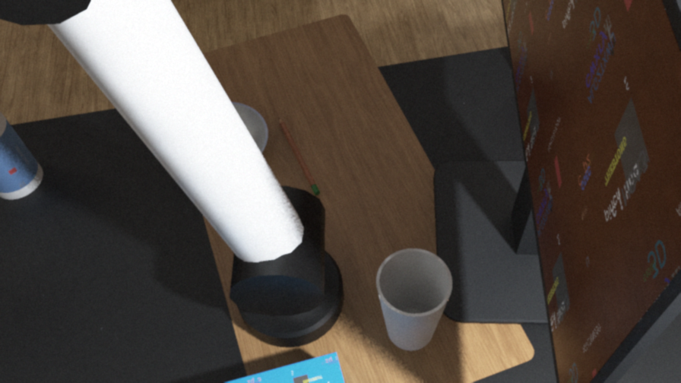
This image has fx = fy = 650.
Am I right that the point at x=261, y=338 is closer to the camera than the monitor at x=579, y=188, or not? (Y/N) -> N.
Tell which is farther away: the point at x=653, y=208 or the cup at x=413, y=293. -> cup at x=413, y=293
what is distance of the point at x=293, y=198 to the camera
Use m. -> 0.639
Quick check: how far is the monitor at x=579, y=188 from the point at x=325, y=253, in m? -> 0.335
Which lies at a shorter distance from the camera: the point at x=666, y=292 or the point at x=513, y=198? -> point at x=666, y=292
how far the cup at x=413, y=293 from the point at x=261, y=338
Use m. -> 0.172
